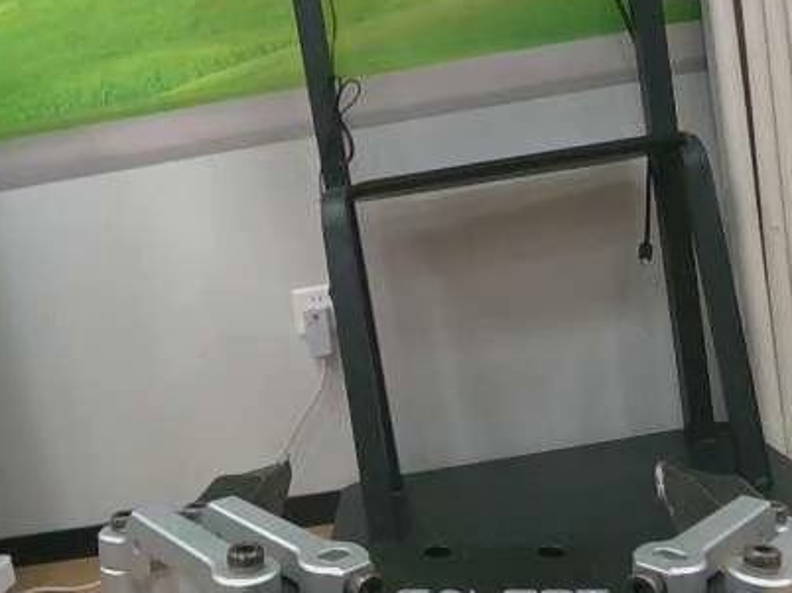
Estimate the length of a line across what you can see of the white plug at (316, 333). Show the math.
Physical size ≈ 12.2 cm
Edge pixels: (310, 289), (320, 357)
Size in the image = √((320 - 310)² + (357 - 289)²) = 69 px
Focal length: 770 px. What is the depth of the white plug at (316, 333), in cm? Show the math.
Depth = focal length × physical size / size in the image = 770 × 12.2 / 69 = 136.1 cm
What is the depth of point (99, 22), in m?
1.310
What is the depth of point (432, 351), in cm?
137.5
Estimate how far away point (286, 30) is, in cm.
130.8
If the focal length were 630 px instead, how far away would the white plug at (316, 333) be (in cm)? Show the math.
Depth = focal length × physical size / size in the image = 630 × 12.2 / 69 = 111.4 cm
